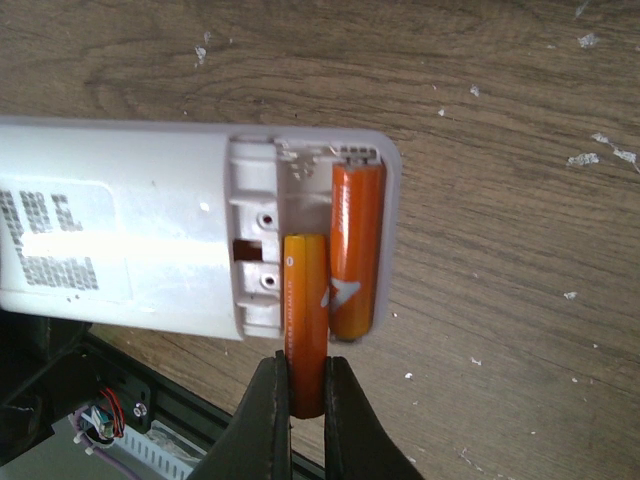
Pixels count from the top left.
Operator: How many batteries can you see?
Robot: Two batteries
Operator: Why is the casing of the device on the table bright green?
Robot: The casing isn't green; it's white.
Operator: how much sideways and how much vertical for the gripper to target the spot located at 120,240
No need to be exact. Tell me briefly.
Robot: Move 5 centimeters left and 3 centimeters up.
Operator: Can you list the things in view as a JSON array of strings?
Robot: ["white device with an open compartment", "orange batteries", "black gripper fingers", "wooden surface", "coloured wires", "perforated strip"]
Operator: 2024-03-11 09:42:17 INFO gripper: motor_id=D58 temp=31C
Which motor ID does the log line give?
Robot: The log line gives the motor ID as D58.
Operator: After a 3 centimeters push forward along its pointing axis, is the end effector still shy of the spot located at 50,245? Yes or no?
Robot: no
